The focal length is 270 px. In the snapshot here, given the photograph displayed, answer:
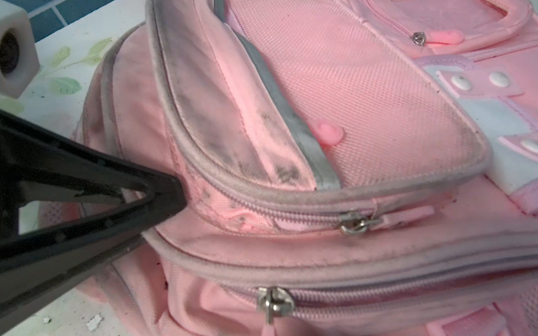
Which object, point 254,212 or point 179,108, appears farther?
point 179,108

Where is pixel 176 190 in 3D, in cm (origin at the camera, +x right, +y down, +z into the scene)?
(-4.1, 1.0, 12.0)

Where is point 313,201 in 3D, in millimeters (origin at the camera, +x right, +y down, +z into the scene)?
(17, 13, 104)

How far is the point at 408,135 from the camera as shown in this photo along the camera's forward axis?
139 mm

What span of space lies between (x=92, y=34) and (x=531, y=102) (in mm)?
499

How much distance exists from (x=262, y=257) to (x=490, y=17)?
0.970ft

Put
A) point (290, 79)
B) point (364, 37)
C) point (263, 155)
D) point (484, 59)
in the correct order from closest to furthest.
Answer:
point (263, 155) → point (290, 79) → point (364, 37) → point (484, 59)

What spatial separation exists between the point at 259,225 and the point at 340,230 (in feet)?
0.109

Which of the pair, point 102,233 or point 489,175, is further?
point 489,175

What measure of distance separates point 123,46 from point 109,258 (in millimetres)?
142

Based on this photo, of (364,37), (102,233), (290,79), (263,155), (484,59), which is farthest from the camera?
(484,59)

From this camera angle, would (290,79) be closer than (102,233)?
No

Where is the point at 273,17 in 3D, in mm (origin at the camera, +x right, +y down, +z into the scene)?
(3, -96, 204)

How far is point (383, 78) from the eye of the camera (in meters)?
0.167

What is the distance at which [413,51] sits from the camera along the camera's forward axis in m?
0.212

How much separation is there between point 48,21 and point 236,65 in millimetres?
484

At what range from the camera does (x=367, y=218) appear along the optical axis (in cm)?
10.9

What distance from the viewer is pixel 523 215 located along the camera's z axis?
0.130 m

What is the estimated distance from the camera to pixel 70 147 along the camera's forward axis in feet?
0.341

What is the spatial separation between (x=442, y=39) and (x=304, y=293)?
21.8 cm

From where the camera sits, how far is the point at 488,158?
135 millimetres

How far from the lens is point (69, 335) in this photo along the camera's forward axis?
0.193 meters

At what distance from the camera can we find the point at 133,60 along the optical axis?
0.183 metres
